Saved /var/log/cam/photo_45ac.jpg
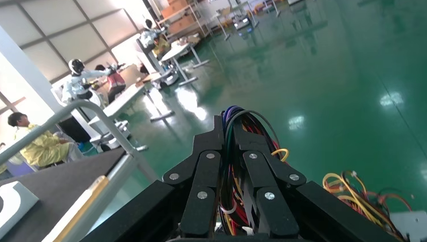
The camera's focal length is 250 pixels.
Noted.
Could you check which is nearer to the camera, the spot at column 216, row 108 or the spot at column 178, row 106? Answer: the spot at column 216, row 108
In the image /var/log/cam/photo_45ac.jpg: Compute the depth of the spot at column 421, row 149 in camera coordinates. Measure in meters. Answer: 1.63m
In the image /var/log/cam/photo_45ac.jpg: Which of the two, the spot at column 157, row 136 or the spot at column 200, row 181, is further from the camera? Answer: the spot at column 157, row 136
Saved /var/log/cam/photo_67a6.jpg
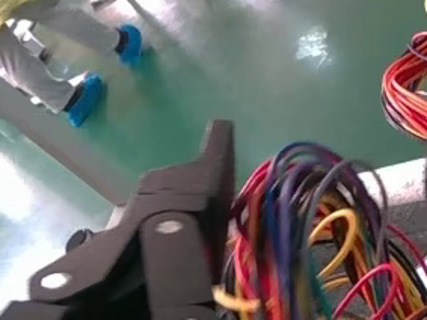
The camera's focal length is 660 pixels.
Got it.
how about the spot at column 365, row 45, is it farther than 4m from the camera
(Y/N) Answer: N
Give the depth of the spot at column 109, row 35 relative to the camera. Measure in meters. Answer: 3.72m
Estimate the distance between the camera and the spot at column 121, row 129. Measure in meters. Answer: 3.30m
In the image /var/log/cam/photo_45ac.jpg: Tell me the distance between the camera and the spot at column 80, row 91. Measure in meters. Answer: 3.82m
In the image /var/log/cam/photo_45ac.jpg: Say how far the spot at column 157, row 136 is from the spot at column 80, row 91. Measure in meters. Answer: 1.36m
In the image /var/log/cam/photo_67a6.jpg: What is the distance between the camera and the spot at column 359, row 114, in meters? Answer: 2.23m
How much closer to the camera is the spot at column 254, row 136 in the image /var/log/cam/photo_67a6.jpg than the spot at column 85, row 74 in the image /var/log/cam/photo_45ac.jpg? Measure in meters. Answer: 1.41m
